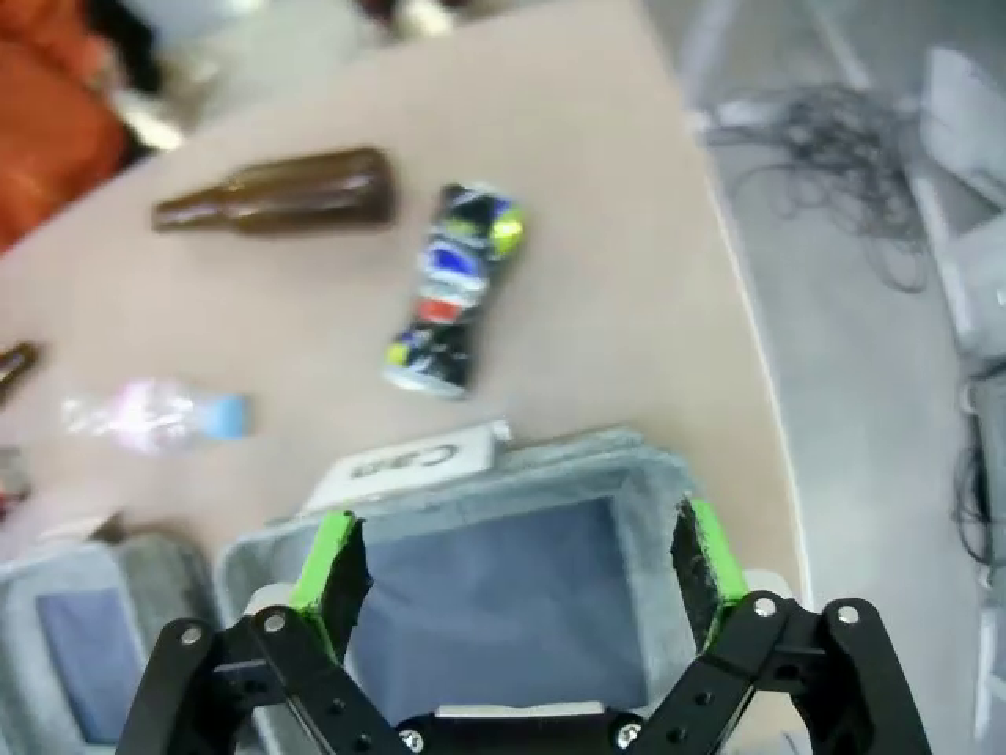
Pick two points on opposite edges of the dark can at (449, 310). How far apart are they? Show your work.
True size ≈ 13.1 cm
Endpoints: (421, 391), (492, 189)
Size in the image = √((492 - 421)² + (391 - 189)²) = 214 px
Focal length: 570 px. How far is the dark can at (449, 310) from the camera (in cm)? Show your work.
Distance = focal length × true size / size in the image = 570 × 13.1 / 214 = 34.9 cm
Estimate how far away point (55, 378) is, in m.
0.422
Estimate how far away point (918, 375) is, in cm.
113.7
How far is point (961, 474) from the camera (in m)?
1.103
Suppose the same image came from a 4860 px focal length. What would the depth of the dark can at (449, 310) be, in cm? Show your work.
Distance = focal length × true size / size in the image = 4860 × 13.1 / 214 = 297.5 cm
